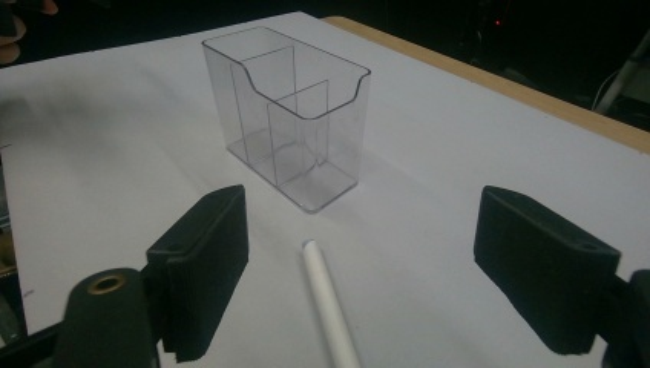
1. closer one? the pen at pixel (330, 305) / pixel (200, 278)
pixel (200, 278)
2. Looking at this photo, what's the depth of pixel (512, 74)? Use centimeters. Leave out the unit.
190.9
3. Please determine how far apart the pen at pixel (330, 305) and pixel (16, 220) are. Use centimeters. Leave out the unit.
24.7
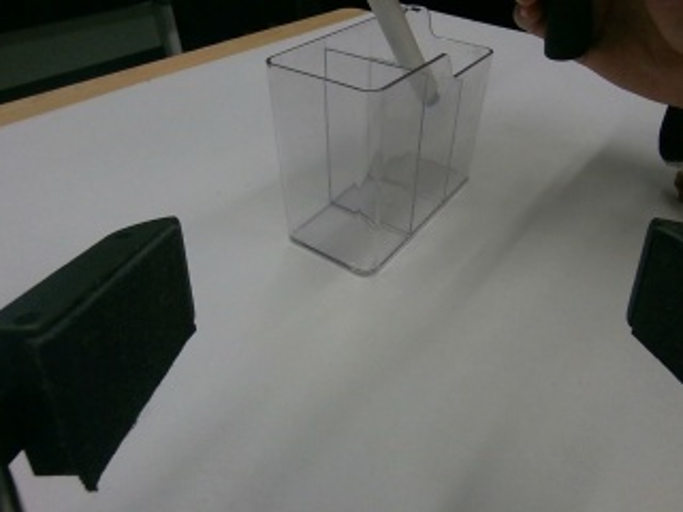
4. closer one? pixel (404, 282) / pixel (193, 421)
pixel (193, 421)
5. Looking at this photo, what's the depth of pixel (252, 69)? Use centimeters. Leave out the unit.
48.6
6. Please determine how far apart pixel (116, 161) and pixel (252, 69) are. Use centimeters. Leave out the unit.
19.8
